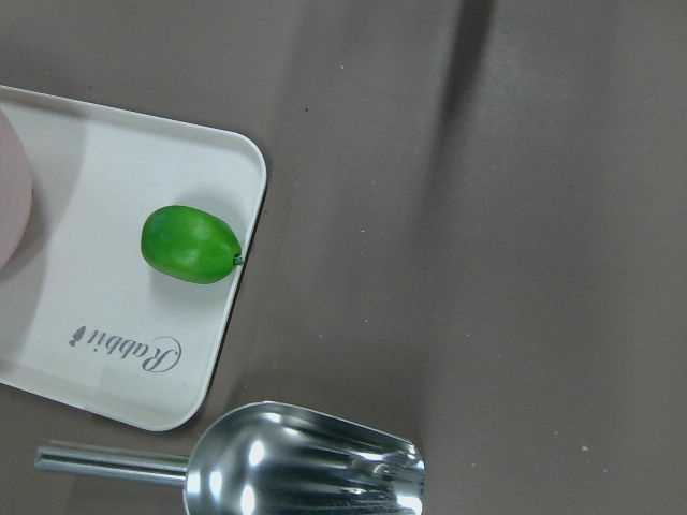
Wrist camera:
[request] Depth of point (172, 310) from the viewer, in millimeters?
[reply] 367 millimeters
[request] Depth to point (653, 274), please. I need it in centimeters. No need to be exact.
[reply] 33 centimeters
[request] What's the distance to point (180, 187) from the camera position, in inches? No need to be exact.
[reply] 15 inches
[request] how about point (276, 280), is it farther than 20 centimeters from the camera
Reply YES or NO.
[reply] YES
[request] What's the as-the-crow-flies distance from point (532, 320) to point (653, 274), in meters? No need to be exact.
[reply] 0.09 meters
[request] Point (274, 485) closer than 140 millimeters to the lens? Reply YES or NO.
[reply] NO
